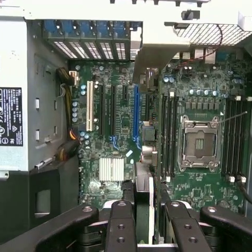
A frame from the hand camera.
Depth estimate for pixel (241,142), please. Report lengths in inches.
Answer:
Approximately 14.3 inches
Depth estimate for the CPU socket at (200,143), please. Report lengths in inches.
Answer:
Approximately 14.5 inches
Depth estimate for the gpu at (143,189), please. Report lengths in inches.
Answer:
Approximately 5.0 inches
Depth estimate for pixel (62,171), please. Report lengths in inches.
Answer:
Approximately 10.9 inches
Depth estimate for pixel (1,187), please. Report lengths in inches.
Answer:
Approximately 9.2 inches
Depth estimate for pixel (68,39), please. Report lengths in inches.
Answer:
Approximately 10.3 inches
